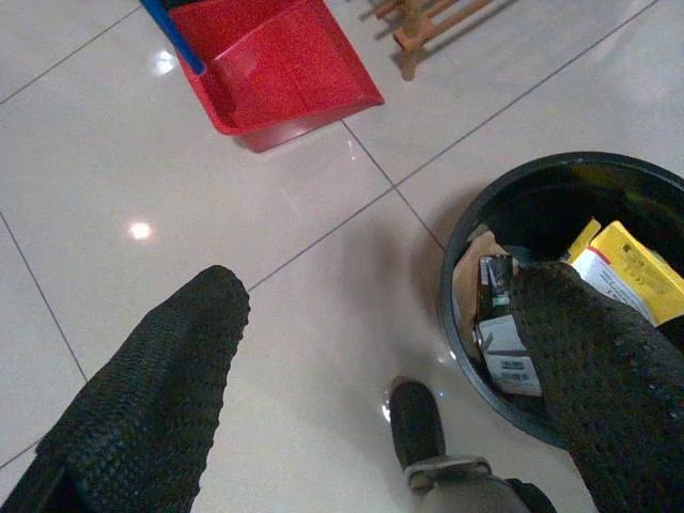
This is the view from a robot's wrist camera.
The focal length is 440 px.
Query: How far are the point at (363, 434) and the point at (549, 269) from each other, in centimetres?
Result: Around 58.8 cm.
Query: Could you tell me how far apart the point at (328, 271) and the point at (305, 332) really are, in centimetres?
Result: Around 9.9 cm.
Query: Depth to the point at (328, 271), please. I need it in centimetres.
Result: Around 67.1 cm.
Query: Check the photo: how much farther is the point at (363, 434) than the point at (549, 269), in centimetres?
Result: Around 53.0 cm.
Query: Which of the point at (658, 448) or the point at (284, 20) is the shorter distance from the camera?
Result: The point at (658, 448).
